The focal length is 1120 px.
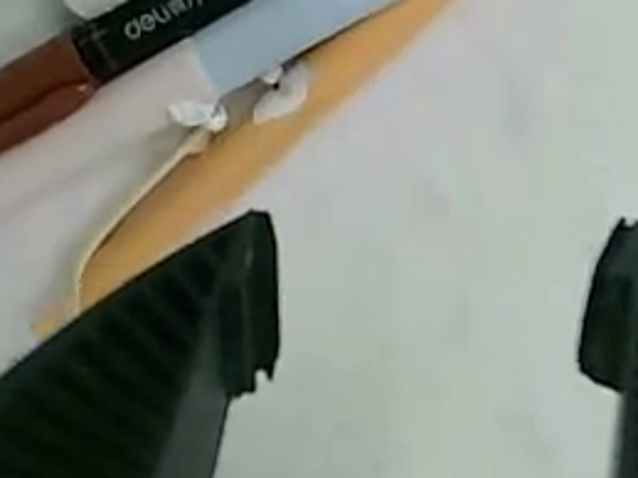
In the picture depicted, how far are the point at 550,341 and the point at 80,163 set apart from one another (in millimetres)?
100

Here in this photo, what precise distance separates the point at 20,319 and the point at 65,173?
0.118 ft

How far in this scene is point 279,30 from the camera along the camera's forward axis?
197mm

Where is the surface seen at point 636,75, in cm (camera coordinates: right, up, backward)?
(5.9, 3.1, -20.7)

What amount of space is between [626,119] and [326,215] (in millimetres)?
61

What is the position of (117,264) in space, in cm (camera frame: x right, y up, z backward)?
(-3.9, -0.5, -22.0)

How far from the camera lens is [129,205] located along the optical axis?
8.52 inches

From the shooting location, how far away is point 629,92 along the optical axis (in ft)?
0.684

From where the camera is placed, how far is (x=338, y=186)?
0.218 meters

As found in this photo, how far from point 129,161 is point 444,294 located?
2.68 inches

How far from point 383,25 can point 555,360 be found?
80mm

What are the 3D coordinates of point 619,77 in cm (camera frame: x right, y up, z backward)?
(5.6, 3.0, -20.7)

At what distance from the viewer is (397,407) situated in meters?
0.237

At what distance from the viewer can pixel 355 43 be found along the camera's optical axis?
19.8cm

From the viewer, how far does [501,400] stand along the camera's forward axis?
23.5cm

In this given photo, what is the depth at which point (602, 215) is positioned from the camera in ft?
0.715

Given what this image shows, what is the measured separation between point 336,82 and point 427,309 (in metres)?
0.054

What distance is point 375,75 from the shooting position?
0.206m
